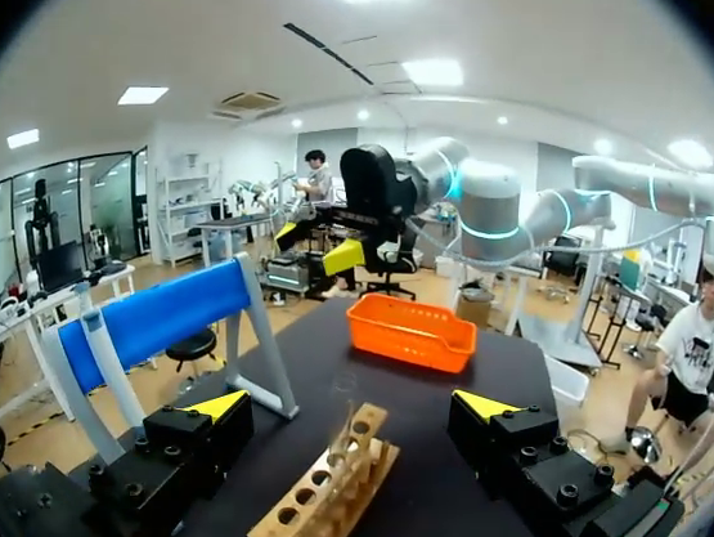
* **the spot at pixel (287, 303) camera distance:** 9 ft
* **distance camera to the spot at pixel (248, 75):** 8 ft
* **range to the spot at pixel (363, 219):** 1 ft
